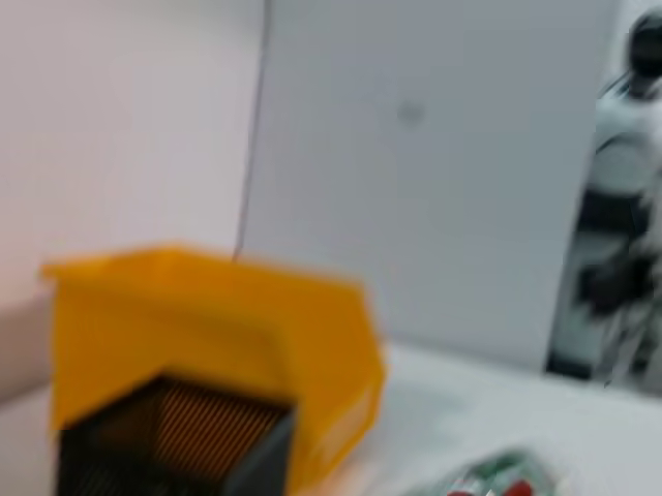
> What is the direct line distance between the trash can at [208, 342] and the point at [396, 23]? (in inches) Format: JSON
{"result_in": 19.7}
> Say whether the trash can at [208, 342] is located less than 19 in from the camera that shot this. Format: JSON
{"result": true}
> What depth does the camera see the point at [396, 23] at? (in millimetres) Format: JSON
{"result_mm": 738}
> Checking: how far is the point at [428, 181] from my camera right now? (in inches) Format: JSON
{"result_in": 29.5}
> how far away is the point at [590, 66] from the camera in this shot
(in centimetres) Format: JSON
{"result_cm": 68.6}
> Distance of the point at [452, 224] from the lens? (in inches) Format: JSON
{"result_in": 29.5}
